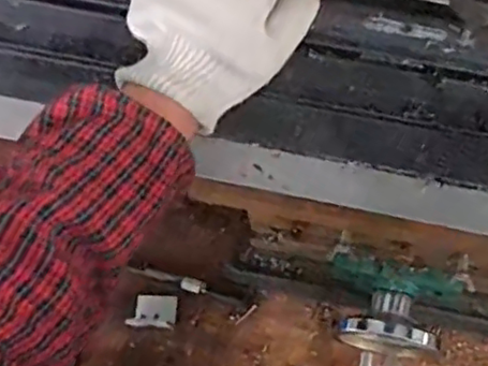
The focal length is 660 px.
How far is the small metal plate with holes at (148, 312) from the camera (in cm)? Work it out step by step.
Endpoints: (125, 320), (176, 322)
Real size ≈ 4.7 cm
Apparent size = √((176 - 125)² + (322 - 320)²) = 51 px
Distance from the camera = focal length × real size / apparent size = 660 × 4.7 / 51 = 60.8 cm
